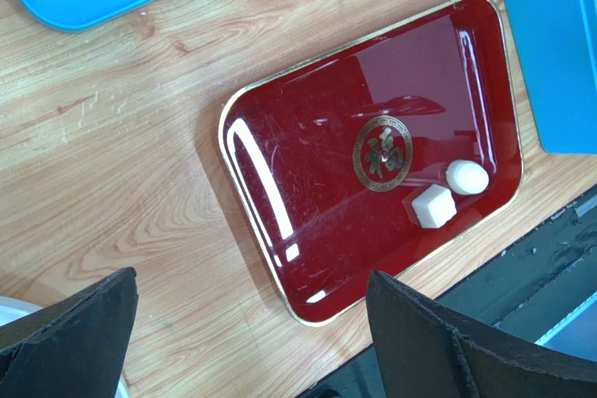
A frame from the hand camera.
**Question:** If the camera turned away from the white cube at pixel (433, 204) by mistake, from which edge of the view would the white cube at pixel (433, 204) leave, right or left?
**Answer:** right

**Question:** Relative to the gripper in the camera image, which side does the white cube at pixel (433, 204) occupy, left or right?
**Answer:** right

